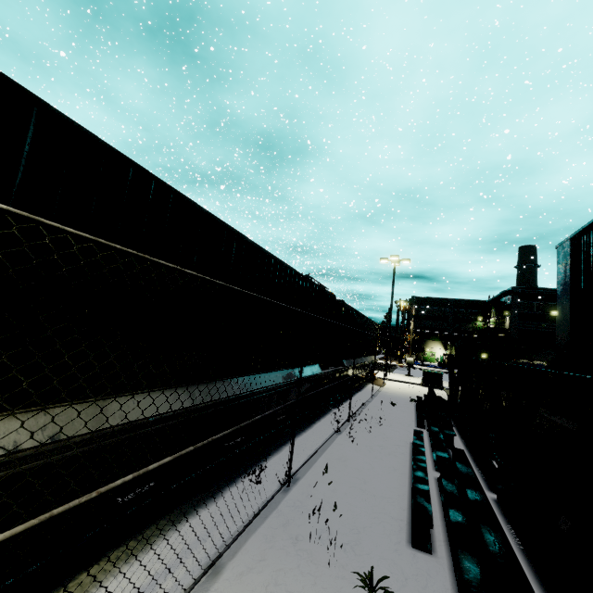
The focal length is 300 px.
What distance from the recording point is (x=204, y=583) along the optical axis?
3.09 m

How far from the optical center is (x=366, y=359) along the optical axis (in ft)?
57.5

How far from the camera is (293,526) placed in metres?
4.19

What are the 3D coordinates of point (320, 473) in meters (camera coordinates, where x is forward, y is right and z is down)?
(5.96, 0.47, 3.55)

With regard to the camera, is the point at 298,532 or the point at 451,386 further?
the point at 451,386

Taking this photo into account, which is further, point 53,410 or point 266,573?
point 266,573

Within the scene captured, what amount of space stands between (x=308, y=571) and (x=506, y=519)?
12.7 feet

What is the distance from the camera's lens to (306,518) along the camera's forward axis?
440 centimetres

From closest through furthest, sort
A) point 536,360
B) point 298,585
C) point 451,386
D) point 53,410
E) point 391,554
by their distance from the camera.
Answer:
point 53,410, point 298,585, point 391,554, point 451,386, point 536,360

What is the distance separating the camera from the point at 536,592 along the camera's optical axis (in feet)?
11.5

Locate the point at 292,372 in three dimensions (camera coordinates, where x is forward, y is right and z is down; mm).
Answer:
(7160, -101, 1846)

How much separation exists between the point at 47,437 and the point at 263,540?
297cm

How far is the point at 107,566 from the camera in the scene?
9.54 feet

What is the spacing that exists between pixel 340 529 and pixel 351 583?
919mm

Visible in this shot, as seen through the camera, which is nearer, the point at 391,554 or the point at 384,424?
the point at 391,554

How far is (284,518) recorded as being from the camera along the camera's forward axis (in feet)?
14.3

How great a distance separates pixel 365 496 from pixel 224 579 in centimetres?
294

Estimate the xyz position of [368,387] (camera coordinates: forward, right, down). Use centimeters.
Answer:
(1731, 419, 533)

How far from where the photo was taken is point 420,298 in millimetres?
70438

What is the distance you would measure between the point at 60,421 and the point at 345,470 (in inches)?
215

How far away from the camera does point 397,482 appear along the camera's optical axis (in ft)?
19.6

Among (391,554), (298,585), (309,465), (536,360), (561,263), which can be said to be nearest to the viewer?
(298,585)

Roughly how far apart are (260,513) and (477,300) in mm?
74129
